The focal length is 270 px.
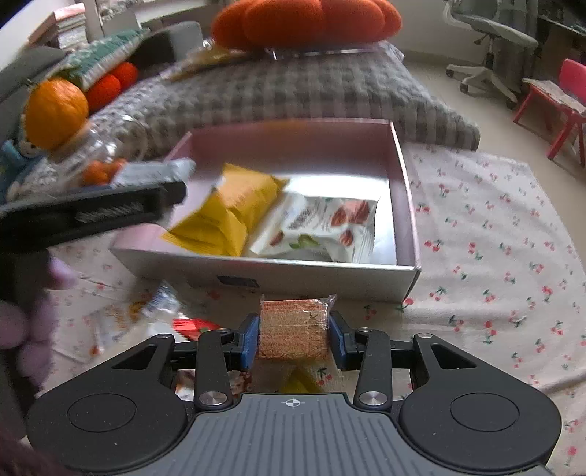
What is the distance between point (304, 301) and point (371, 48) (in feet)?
1.767

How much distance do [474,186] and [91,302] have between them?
44.2 centimetres

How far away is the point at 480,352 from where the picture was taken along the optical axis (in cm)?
15.6

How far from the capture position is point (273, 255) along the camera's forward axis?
199 millimetres

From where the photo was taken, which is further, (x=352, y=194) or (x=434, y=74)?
(x=434, y=74)

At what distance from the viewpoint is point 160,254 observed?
0.190 metres

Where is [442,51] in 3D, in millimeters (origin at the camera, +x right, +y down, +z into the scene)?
(1099, -1487, 1376)

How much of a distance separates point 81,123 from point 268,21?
1.021 ft

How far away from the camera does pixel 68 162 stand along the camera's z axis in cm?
25.0

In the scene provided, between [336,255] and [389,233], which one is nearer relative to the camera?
[336,255]

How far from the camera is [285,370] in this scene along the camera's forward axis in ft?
0.564

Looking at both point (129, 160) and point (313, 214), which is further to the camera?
point (129, 160)

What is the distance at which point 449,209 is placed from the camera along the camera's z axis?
0.238m

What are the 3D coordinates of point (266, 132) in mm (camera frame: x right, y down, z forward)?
(-33, -142, 300)

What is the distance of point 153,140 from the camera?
35.4 cm

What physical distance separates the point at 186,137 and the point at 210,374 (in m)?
0.317

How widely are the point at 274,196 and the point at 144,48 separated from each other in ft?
2.487

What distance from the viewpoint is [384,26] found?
1.121 ft

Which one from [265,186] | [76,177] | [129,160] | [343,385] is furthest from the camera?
[129,160]

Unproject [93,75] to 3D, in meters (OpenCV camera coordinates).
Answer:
(-0.491, -0.436, 0.424)

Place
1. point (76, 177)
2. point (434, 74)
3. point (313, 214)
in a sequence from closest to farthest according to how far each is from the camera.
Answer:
point (313, 214) < point (76, 177) < point (434, 74)

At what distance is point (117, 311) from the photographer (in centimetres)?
18.8

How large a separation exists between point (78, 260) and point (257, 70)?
384mm
